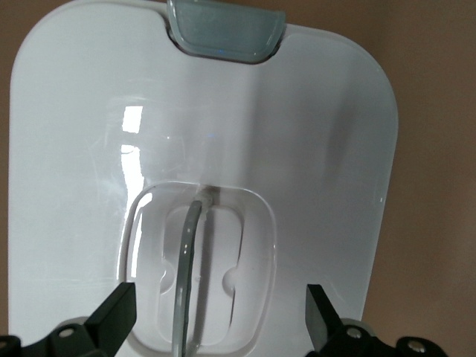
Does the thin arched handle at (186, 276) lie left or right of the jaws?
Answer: Left
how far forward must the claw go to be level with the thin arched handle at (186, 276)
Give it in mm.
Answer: Around 30 mm
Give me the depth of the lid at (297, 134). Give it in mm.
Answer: Around 204 mm
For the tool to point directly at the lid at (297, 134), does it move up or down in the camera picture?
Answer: Up
